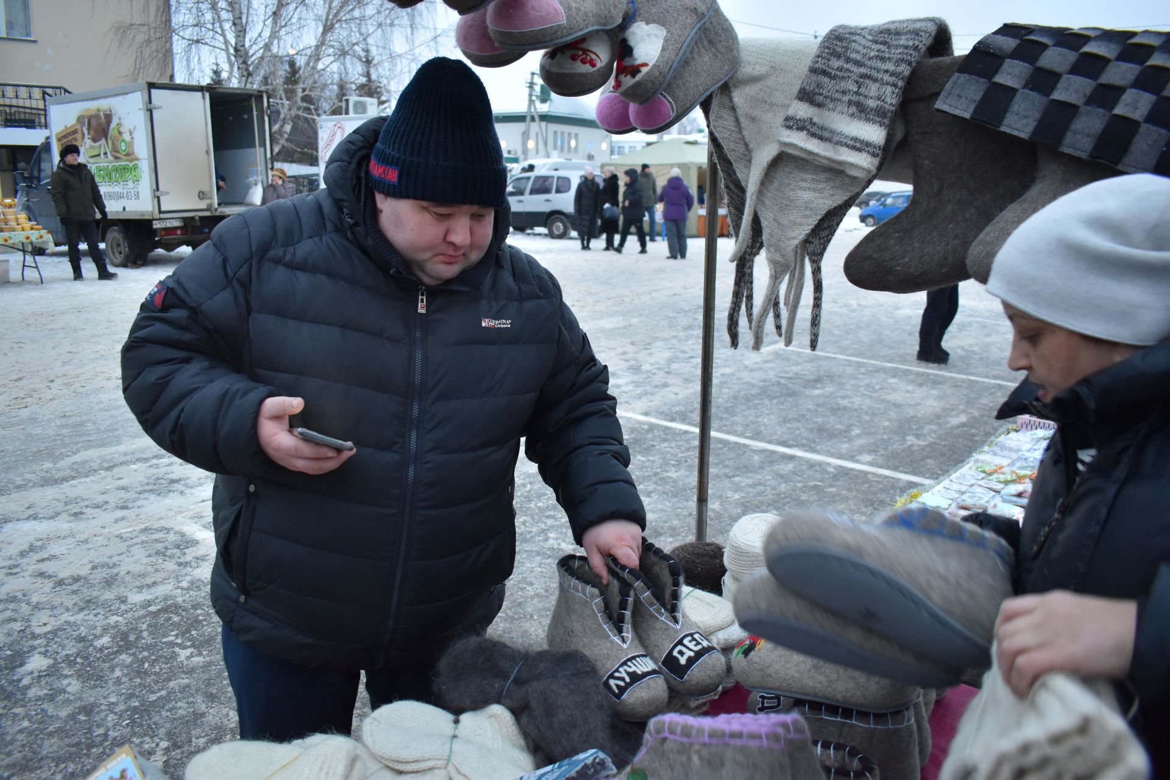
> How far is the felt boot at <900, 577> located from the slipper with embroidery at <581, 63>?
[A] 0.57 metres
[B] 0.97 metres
B
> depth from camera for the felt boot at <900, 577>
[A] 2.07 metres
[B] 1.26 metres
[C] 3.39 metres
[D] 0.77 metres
B
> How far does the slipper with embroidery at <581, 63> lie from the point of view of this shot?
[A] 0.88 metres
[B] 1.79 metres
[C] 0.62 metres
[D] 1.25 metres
B
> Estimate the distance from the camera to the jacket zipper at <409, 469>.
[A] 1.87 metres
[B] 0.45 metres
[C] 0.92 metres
A
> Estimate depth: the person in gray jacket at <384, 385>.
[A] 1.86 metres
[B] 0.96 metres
A
